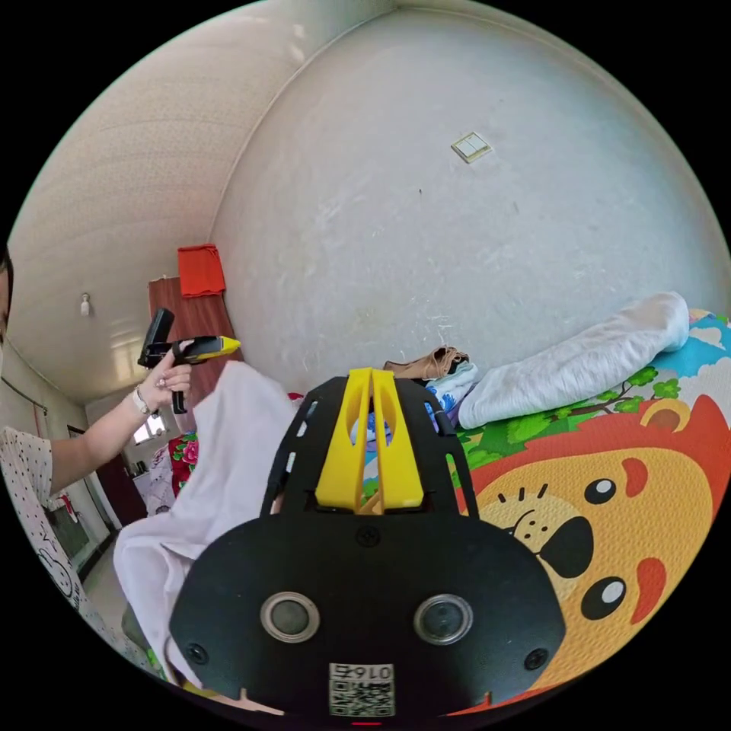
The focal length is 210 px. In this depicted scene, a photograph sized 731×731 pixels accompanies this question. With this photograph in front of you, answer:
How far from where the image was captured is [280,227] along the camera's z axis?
1142 millimetres

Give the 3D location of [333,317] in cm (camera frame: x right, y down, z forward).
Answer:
(-18.7, -29.4, 109.6)

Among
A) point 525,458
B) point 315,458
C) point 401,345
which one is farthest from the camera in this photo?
point 401,345

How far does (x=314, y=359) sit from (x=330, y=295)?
40.5 cm

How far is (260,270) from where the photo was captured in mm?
1379

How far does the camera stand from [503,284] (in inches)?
24.10

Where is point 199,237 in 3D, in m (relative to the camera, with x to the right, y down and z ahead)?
(-2.064, -1.660, 1.800)

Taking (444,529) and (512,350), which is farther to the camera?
(512,350)

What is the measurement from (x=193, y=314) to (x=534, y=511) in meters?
2.42

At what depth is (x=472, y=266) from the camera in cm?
65.5

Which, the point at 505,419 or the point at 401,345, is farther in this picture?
the point at 401,345

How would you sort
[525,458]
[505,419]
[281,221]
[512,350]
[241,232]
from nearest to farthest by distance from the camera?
[525,458] < [505,419] < [512,350] < [281,221] < [241,232]

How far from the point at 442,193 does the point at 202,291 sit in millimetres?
2172

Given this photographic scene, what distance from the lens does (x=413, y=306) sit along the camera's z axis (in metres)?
0.84

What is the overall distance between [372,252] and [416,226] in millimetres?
226

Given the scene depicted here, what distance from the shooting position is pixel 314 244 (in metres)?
1.03

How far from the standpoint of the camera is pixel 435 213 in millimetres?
654

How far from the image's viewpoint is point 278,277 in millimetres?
1278

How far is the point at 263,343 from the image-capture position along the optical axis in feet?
5.21

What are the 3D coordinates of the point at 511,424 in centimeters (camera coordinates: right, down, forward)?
(28.3, 10.1, 36.6)

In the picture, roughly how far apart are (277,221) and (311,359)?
3.178 feet

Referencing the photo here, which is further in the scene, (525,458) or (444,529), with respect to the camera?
(525,458)

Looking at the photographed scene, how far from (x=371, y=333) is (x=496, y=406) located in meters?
0.71
